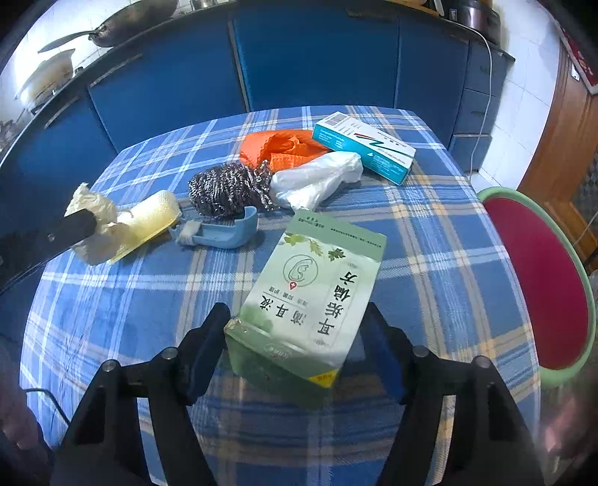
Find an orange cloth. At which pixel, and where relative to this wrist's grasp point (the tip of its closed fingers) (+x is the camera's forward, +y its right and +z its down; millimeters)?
(276,149), offset (44, -17, -116)

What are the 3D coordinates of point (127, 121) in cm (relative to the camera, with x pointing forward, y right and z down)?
(39.1, -42.3, -31.5)

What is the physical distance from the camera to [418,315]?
0.12 metres

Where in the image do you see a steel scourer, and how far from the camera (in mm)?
(224, 188), 152 mm

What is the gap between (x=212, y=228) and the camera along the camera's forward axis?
161 millimetres

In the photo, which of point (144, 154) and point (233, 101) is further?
point (233, 101)

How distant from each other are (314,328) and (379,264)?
4.7 centimetres

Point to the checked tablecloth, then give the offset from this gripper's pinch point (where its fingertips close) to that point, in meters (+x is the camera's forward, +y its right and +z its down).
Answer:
(111,299), offset (0.017, -0.160, 0.008)

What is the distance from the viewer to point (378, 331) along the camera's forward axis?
9.0 cm

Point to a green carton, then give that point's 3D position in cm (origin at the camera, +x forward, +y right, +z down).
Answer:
(310, 292), at (10.6, 0.6, 2.1)

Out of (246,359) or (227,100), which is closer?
(246,359)

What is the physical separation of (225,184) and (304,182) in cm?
5.6

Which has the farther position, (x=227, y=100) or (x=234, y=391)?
(x=227, y=100)

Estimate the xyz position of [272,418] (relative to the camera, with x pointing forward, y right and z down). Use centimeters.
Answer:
(9.4, -1.2, 8.8)

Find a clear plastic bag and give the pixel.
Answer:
[318,179]

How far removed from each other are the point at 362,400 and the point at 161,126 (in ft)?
2.11

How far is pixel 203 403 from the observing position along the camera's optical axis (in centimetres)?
9.9

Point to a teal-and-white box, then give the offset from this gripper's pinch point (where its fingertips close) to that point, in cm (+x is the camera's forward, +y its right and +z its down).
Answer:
[366,148], offset (4.0, 5.6, -11.7)

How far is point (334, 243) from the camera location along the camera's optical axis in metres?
0.12

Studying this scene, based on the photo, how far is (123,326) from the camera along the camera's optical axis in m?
0.13

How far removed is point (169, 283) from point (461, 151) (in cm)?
125.4

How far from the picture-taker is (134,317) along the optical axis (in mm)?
135

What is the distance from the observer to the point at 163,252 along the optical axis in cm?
16.8
